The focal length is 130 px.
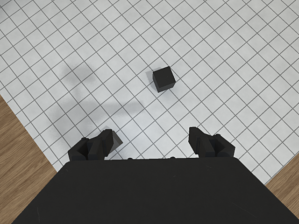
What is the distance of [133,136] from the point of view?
0.336m

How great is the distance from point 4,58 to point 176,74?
0.484 meters

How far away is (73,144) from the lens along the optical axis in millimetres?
335

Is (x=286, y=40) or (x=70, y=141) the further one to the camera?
(x=286, y=40)

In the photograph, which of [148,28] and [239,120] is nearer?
[239,120]

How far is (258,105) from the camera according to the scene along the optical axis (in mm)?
342

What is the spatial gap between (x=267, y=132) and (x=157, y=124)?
0.938 feet

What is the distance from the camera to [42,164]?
3.040ft

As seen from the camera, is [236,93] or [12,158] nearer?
[236,93]

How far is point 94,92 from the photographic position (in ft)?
1.149

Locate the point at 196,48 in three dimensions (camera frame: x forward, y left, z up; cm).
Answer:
(36.2, -13.0, 17.7)

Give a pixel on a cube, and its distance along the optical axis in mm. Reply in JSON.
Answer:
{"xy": [163, 79], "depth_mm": 308}

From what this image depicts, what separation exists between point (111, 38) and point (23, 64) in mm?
255

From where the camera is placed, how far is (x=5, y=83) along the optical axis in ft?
1.167

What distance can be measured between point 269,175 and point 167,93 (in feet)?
1.066

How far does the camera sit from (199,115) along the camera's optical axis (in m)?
0.341

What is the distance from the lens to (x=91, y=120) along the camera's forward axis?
1.121 feet

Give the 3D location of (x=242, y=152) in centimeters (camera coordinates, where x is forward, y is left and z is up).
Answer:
(32.9, -23.6, -10.4)
